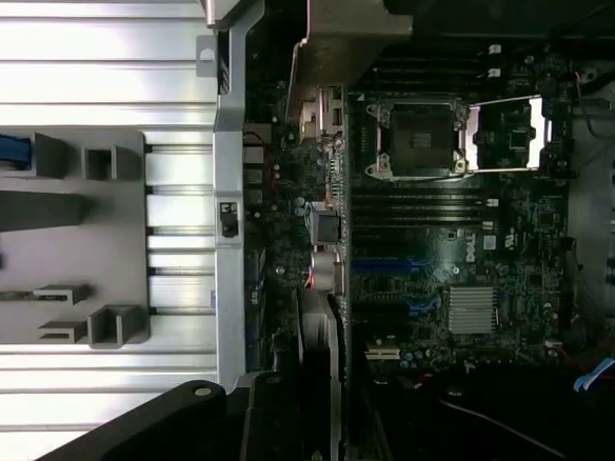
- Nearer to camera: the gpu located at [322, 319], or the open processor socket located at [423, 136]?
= gpu
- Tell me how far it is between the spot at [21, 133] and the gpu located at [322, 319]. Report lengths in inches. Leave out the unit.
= 15.5
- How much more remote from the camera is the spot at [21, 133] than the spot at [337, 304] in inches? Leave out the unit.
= 9.8
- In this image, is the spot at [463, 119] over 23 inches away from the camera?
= no
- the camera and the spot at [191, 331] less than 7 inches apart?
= no
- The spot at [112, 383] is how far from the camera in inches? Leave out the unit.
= 16.1
